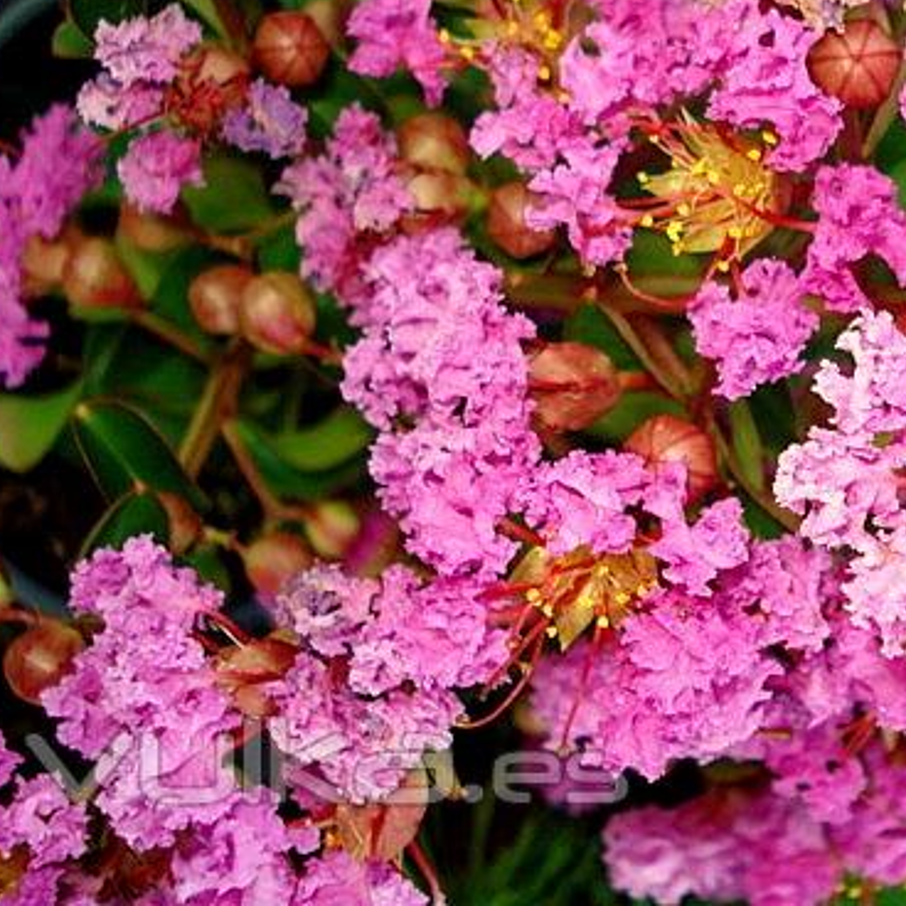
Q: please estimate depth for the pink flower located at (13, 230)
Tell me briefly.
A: About 25.3 cm from the camera.
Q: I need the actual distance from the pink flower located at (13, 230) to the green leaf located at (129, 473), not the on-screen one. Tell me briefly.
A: Close to 3.0 cm.
